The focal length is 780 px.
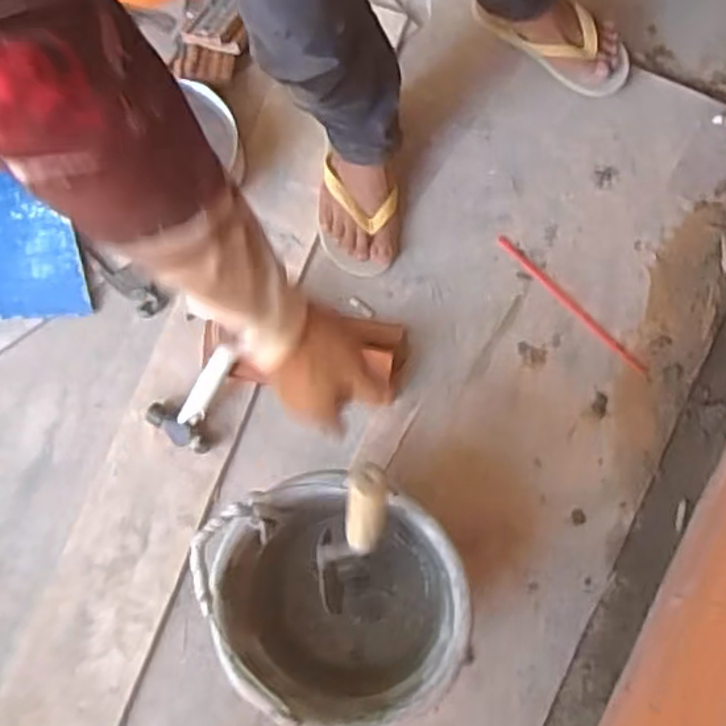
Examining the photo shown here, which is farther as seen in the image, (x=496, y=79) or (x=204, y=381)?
(x=496, y=79)

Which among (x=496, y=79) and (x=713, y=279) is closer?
(x=713, y=279)

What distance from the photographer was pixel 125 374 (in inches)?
41.22

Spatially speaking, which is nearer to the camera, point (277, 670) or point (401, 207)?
point (277, 670)

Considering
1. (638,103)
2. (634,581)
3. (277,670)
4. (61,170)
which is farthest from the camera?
(638,103)

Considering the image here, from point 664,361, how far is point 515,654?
0.402m

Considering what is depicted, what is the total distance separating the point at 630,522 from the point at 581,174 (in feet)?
1.537

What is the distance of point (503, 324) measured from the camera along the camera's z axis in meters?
1.011

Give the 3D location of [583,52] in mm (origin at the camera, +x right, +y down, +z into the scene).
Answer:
(306, -431, 1021)

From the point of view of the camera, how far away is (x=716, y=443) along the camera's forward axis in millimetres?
949

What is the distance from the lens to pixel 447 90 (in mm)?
1098

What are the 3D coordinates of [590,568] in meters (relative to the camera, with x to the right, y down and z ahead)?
(0.276, 0.244, 0.930)

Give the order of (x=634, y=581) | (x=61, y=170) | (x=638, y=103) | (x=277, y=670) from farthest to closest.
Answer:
(x=638, y=103) → (x=634, y=581) → (x=277, y=670) → (x=61, y=170)

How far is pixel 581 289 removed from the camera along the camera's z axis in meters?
1.006

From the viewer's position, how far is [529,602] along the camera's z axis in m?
0.926

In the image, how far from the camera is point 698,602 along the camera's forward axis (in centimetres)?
76.5

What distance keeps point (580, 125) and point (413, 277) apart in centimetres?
32.9

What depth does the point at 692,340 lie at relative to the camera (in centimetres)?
97.7

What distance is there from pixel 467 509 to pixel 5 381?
615 millimetres

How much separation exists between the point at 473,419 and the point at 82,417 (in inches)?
19.73

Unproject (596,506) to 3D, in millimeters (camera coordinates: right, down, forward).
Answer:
(289, 174, 948)

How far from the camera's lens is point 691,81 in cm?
105.2

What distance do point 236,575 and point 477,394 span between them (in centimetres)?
36.3
